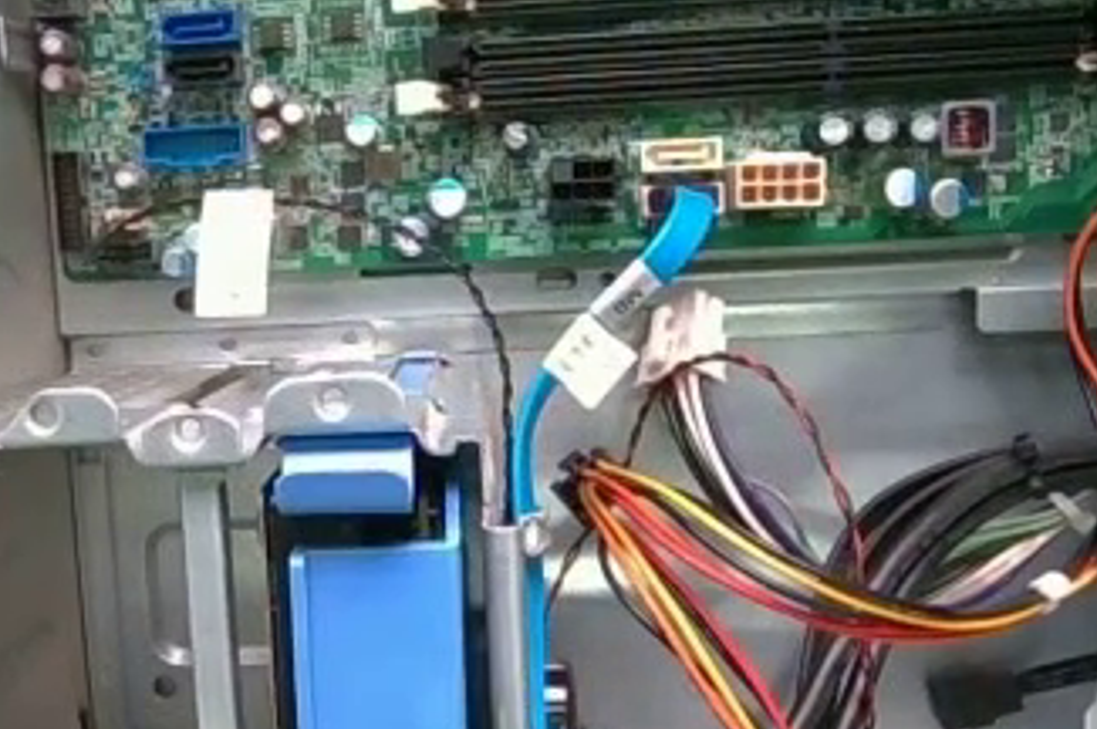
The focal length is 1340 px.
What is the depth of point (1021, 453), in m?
0.256
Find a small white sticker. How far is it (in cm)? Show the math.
Pixel: (237, 217)
Edges: (228, 314), (239, 190)
Apparent size = √((239 − 228)² + (314 − 190)²) = 124 px
Real size ≈ 2.4 cm
Distance from the camera = focal length × real size / apparent size = 1340 × 2.4 / 124 = 25.9 cm
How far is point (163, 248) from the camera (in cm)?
30.2
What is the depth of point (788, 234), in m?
0.294
